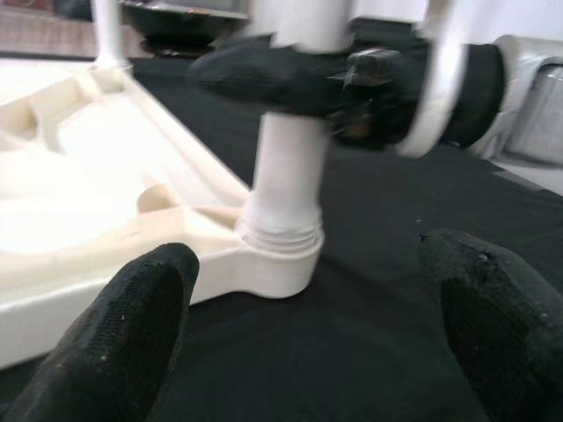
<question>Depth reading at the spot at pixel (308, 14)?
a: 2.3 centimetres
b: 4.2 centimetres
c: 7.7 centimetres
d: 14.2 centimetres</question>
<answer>d</answer>
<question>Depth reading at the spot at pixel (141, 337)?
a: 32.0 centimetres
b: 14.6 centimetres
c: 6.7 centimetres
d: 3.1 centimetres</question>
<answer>c</answer>
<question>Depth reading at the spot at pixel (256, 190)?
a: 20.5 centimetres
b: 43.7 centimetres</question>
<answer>a</answer>
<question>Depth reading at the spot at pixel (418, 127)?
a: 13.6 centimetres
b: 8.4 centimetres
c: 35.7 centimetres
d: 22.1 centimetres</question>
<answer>a</answer>
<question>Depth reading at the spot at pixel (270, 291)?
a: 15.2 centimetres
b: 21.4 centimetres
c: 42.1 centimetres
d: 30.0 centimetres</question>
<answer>b</answer>
